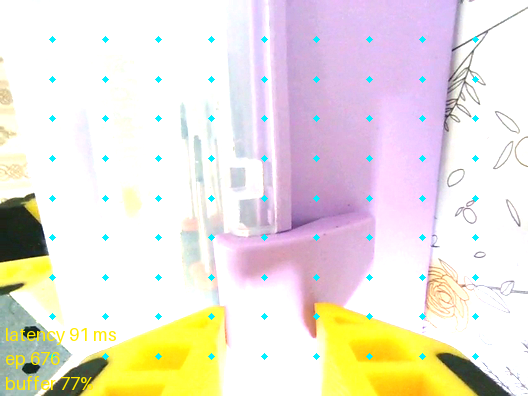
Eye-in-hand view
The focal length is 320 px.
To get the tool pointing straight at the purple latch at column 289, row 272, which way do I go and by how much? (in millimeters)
4 millimetres to the right, 21 millimetres up
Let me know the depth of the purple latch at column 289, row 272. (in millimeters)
80 millimetres
